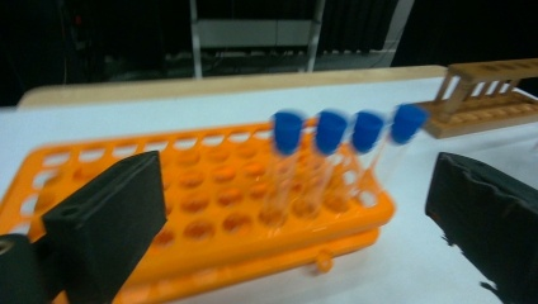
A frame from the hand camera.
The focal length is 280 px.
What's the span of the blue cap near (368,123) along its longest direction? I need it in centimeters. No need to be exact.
2 cm
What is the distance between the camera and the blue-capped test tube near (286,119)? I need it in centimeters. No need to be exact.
13 cm
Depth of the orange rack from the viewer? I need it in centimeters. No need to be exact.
15 cm
